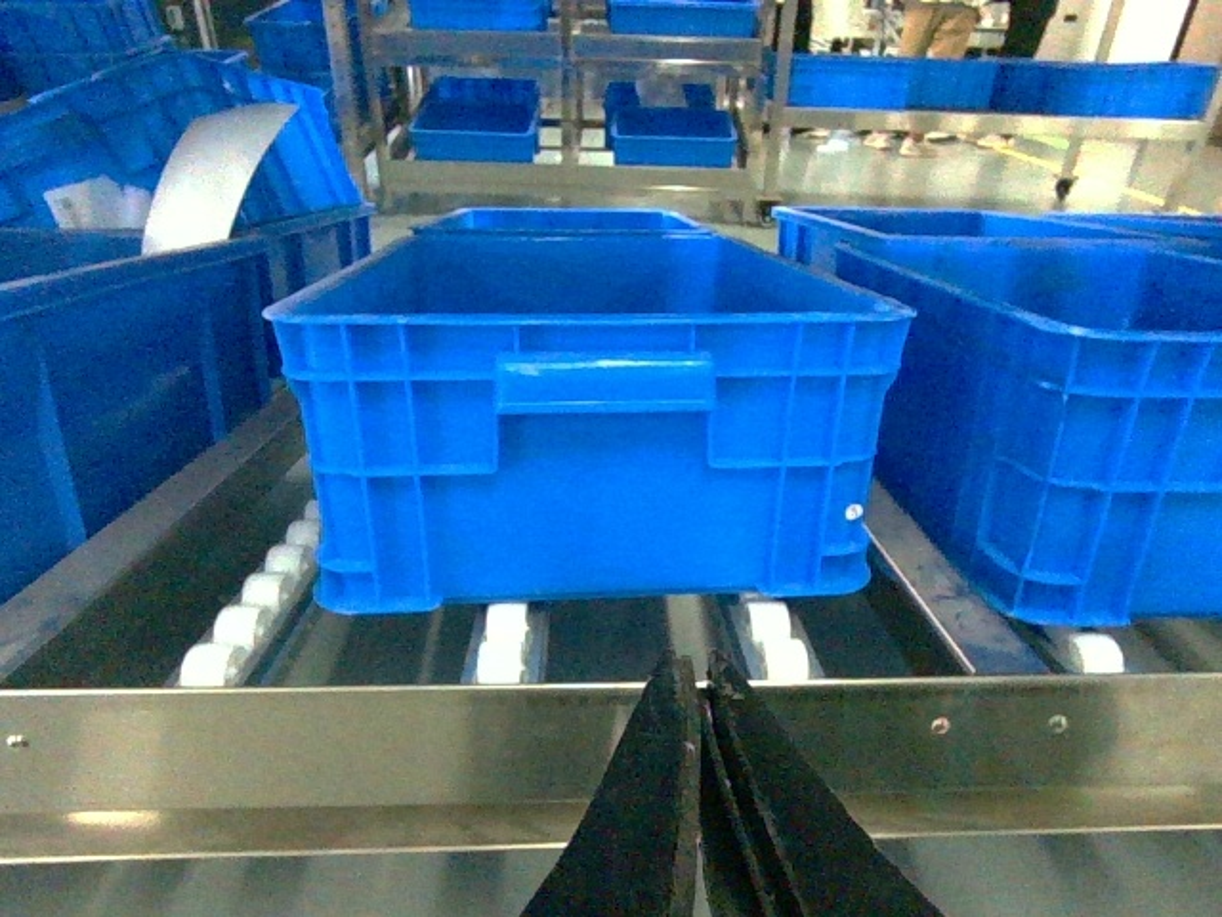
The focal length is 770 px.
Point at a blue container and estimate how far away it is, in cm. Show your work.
Position in the image: (531, 430)
Endpoints: (307, 427), (881, 403)
Span in the image = √((881 - 307)² + (427 - 403)²) = 575 px
Physical span ≈ 29.0 cm
Depth = focal length × physical span / span in the image = 770 × 29.0 / 575 = 38.8 cm
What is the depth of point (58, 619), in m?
0.39
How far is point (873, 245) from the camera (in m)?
0.76
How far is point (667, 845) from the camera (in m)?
0.07
